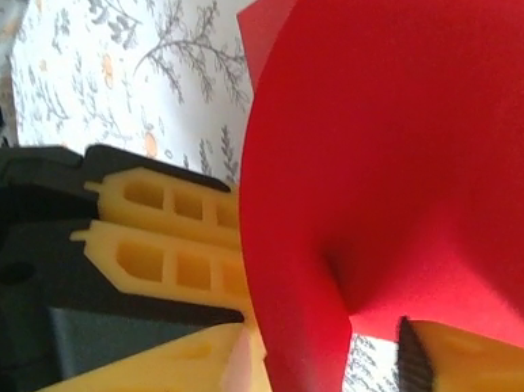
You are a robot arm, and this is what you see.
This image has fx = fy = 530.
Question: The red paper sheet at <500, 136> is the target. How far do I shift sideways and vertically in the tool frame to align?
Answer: right by 0.030 meters; up by 0.033 meters

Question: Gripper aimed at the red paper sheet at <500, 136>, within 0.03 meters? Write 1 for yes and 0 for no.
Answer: 0

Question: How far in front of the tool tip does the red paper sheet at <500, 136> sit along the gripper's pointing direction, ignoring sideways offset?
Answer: 0.015 meters

